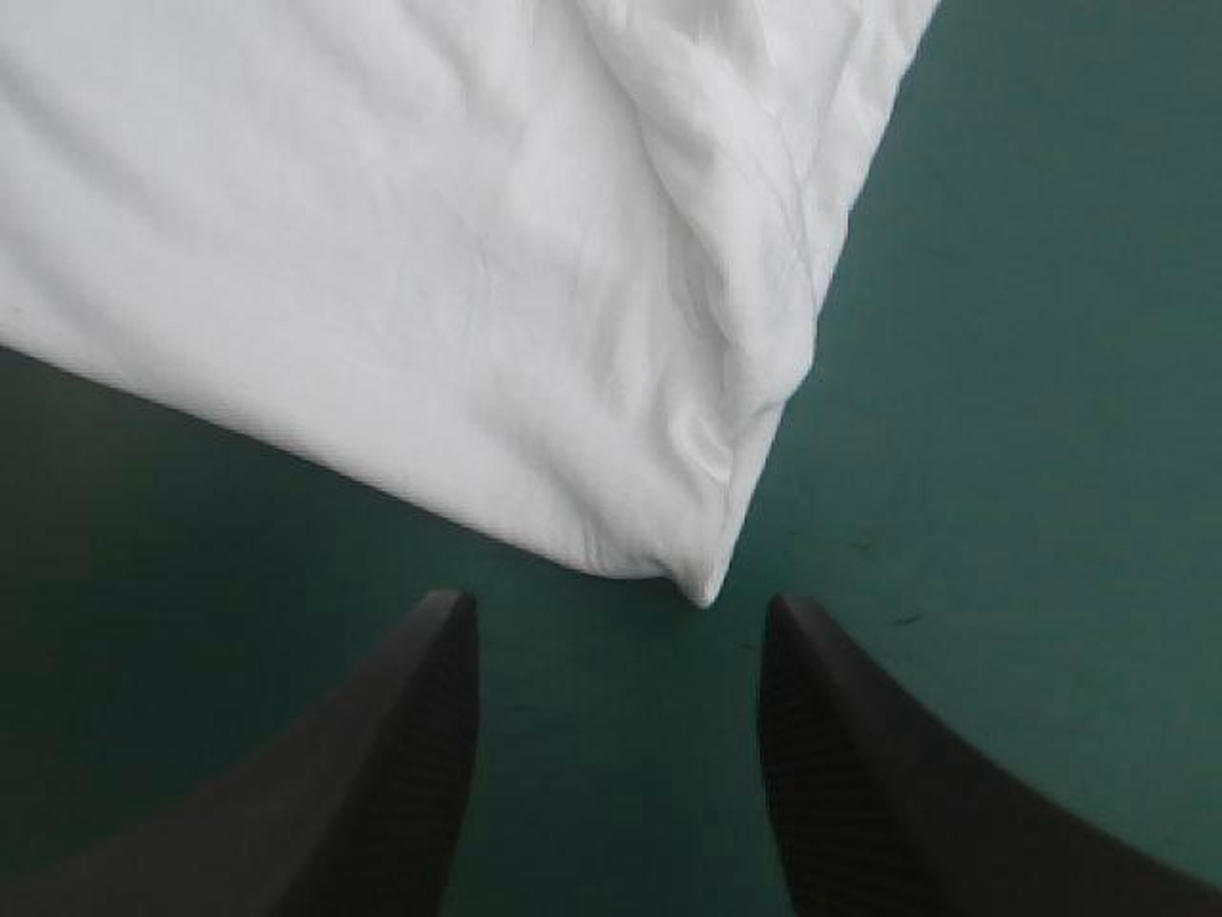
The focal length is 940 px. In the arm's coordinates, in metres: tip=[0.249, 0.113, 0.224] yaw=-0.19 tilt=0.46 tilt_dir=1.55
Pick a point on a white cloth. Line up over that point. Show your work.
White cloth: pixel (493, 256)
Where the gripper would land: (651, 578)
Offset right in the picture: about -0.047 m
Offset up in the picture: about 0.090 m
Picture right, in the arm's axes = (cos(yaw), sin(yaw)) = (cos(-0.19), sin(-0.19)) = (0.982, -0.189)
Picture up, in the arm's axes = (-sin(yaw), cos(yaw)) = (0.189, 0.982)
Move = offset right * picture right + offset up * picture up = -0.047 * (0.982, -0.189) + 0.090 * (0.189, 0.982) = (-0.029, 0.097) m
New position = tip + move = (0.249, 0.113) + (-0.029, 0.097) = (0.220, 0.210) m
Distance to move = sqrt((-0.029)^2 + 0.097^2) = 0.101 m
Lined up before the move (within 0.02 m)? 0.101 >= 0.02, so no
